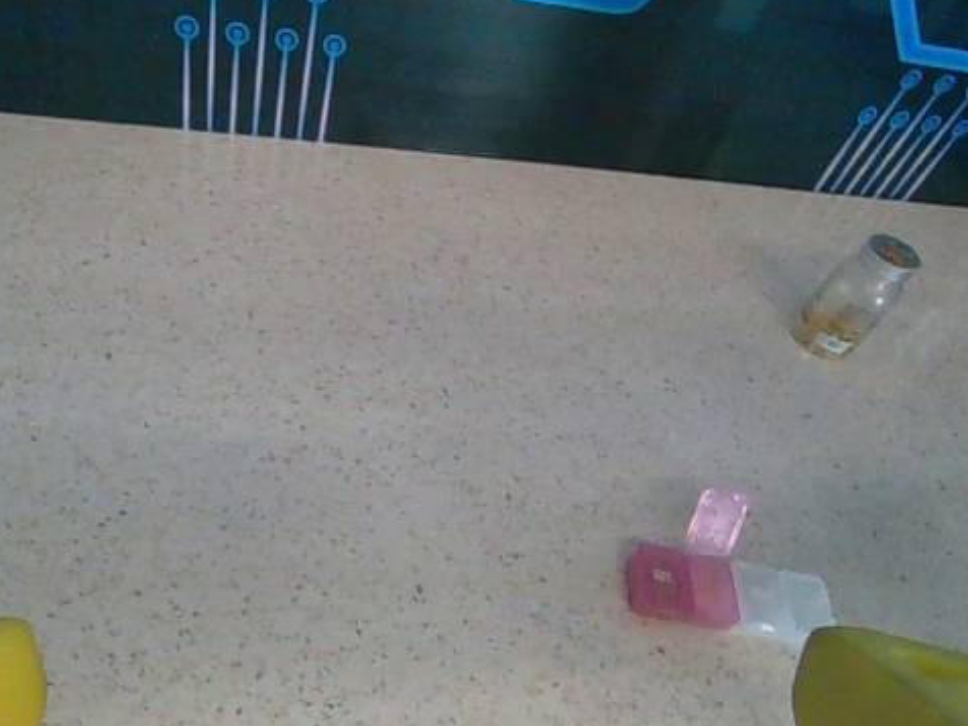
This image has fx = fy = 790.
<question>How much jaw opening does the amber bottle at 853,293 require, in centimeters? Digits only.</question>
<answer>5.2</answer>
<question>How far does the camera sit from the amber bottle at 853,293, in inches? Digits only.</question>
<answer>23.0</answer>
